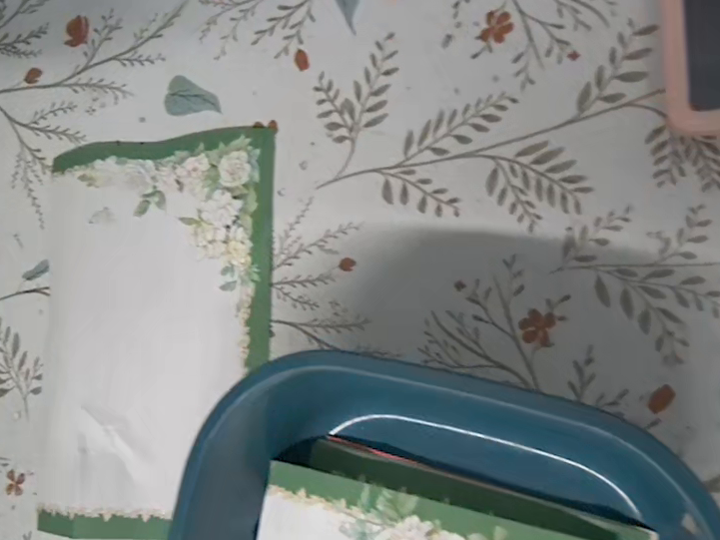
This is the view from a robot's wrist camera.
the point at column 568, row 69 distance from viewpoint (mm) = 264
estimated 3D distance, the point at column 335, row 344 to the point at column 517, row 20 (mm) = 141
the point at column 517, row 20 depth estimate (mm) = 275
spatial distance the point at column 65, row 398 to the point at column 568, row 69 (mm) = 258
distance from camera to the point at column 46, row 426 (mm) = 314
